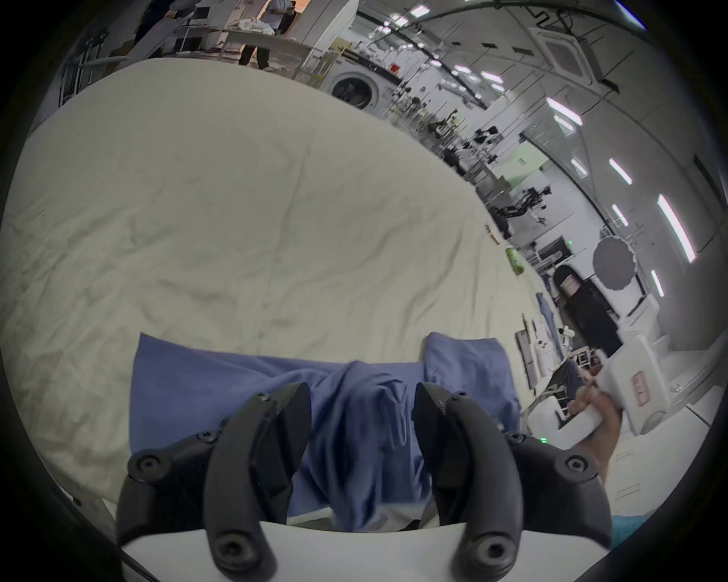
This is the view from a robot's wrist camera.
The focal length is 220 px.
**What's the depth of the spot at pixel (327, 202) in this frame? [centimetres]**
28.1 cm.

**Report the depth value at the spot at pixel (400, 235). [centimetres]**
34.8 cm.

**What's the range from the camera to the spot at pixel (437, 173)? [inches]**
29.3 in.

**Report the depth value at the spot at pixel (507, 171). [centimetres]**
404.8 cm.

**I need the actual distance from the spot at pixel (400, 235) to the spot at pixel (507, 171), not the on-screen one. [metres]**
5.865 m.

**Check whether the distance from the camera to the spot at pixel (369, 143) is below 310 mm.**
No.

